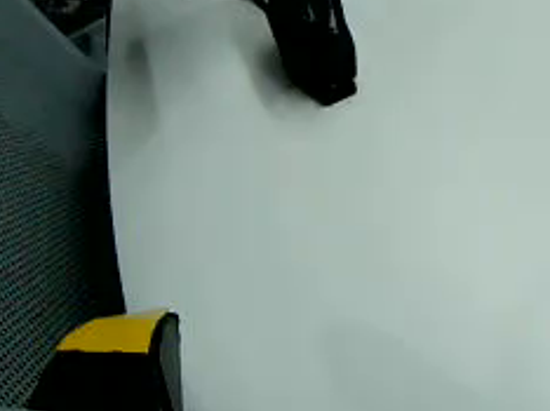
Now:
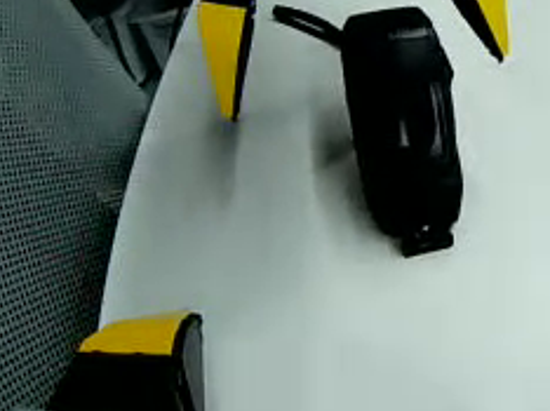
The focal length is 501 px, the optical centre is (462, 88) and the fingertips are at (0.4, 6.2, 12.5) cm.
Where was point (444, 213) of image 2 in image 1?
[346, 70]
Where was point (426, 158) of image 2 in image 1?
[327, 29]
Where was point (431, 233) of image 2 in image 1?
[339, 87]
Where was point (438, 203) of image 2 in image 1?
[341, 61]
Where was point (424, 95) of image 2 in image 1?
out of view
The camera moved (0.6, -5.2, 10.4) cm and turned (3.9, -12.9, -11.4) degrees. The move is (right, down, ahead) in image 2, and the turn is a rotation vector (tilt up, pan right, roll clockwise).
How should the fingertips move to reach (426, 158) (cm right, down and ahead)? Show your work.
Same point in image 1: (327, 29)
Lens distortion: small
Corrected for the turn = (327, 29) rotated by (-3.9, 12.9, 11.4) degrees = (453, 51)
Parallax in y = 51 - 158 = -107 px
Pixels from centre = 51 - 88 = -37 px
Depth = (focal length · move down - pixels from centre · move ahead) / parallax = (501 · (-5.2) - (-37) · 10.4) / (-107) = (-2605.2 - (-384.8)) / (-107) = -2220.4 / (-107) = 20.8 cm
Right of the camera = (x - centre x) · depth / focal length = (426 - 462) · 20.8 / 501 = -1.5 cm
Down from the camera = (y - centre y) · depth / focal length = (158 - 88) · 20.8 / 501 = 2.9 cm
From the fingertips = (right, down, depth) - fingertips = (-1.5, 2.9, 20.8) - (0.4, 6.2, 12.5) = (-1.9, -3.3, 8.3) cm
Between the fingers? no
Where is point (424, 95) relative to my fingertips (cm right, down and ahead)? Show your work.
Same point in image 1: out of view, so can't triangulate
Depth ≈ 19.5 cm
Right of the camera = (x - centre x) · depth / focal length = (424 - 462) · 19.5 / 501 = -1.5 cm
Down from the camera = (y - centre y) · depth / focal length = (95 - 88) · 19.5 / 501 = 0.3 cm
From the fingertips = (right, down, depth) - fingertips = (-1.5, 0.3, 19.5) - (0.4, 6.2, 12.5) = (-1.9, -5.9, 7.0) cm
Between the fingers? no
